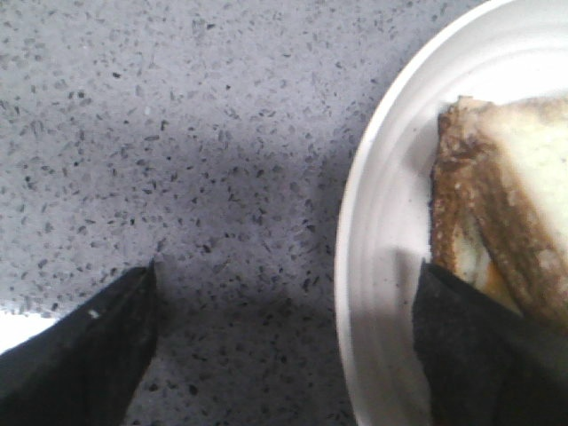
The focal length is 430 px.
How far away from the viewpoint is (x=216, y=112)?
0.14m

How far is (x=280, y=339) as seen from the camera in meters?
0.13

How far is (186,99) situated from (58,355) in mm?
88

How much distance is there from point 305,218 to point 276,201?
11 millimetres

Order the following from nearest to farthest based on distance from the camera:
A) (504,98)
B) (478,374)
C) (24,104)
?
(478,374)
(24,104)
(504,98)

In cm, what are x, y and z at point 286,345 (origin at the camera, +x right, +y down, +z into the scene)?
(0.0, 4.6, 13.1)

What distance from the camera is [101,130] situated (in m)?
0.13

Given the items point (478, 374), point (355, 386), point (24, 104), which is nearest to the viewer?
point (478, 374)

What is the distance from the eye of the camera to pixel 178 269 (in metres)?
0.13

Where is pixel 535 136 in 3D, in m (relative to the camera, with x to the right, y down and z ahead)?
(0.062, -0.014, 0.109)

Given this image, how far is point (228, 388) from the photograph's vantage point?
12.5 centimetres

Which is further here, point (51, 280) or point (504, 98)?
point (504, 98)

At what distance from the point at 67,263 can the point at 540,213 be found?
0.12 metres

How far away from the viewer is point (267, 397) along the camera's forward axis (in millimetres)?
127

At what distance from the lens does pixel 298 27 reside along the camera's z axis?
0.15m

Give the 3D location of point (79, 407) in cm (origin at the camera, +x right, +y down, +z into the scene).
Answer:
(-3.5, 3.6, 7.5)

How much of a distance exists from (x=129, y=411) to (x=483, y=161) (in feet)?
0.38

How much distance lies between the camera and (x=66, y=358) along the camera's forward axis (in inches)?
2.75

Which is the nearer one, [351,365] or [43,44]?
[351,365]

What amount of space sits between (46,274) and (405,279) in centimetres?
10.6

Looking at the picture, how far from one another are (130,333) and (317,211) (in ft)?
0.22

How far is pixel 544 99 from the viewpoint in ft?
0.38

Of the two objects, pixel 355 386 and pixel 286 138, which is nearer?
pixel 355 386
